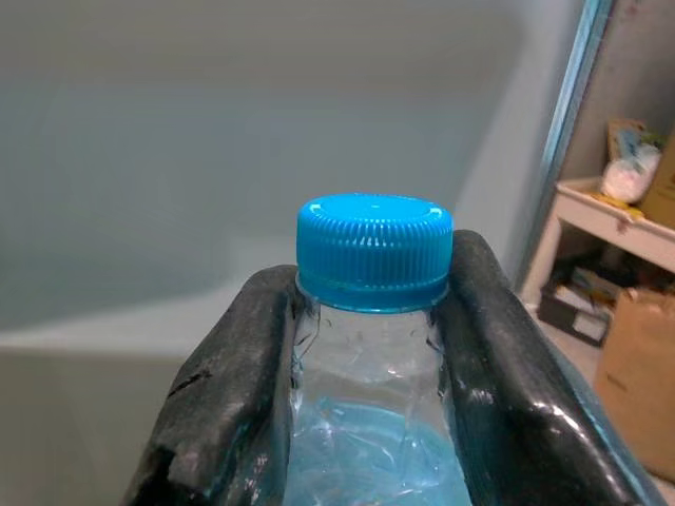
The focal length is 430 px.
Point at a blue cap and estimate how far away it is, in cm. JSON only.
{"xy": [374, 250], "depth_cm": 6.9}
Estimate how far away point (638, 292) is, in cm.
100.3
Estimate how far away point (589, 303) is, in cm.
131.4
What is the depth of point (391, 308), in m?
0.07
